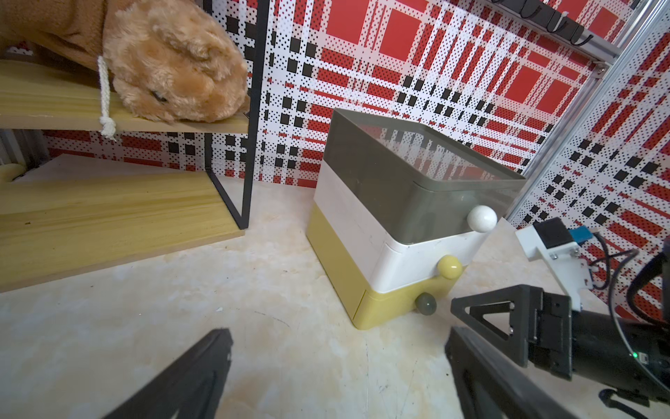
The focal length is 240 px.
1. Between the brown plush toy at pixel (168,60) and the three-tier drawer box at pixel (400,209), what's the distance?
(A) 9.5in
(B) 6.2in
A
